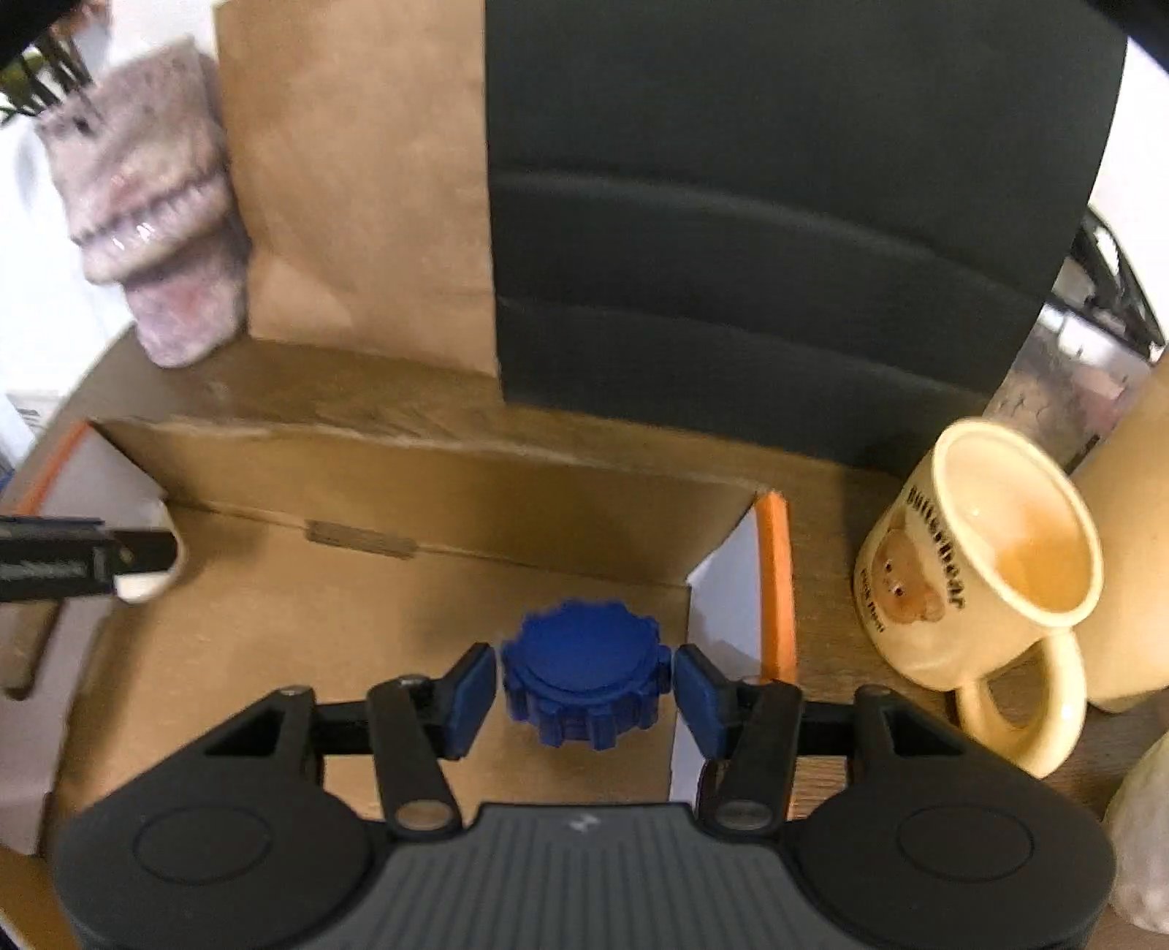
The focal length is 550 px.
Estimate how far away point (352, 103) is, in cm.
19.2
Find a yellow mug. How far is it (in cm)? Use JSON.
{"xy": [980, 563], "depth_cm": 14.7}
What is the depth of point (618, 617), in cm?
14.8
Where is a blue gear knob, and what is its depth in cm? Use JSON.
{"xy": [585, 684], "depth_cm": 13.0}
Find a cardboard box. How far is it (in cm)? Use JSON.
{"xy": [410, 468], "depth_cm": 19.4}
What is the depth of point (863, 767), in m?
0.066
